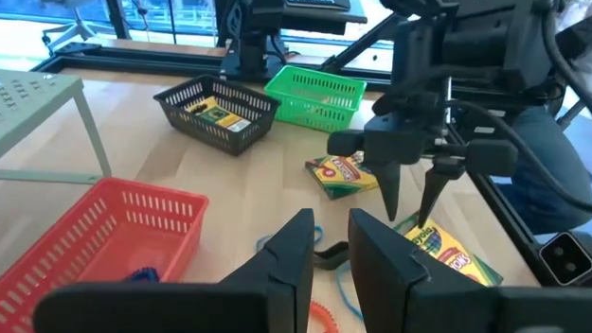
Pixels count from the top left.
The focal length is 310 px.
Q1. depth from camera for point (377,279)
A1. It's about 7.4 cm away.

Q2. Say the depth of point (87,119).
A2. Estimated at 32.4 cm.

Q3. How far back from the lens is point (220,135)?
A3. 42.4 cm from the camera.

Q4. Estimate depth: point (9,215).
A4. Around 33.4 cm.

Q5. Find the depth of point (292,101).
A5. Maybe 49.7 cm.

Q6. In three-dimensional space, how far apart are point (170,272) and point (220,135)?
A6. Straight line: 21.9 cm.

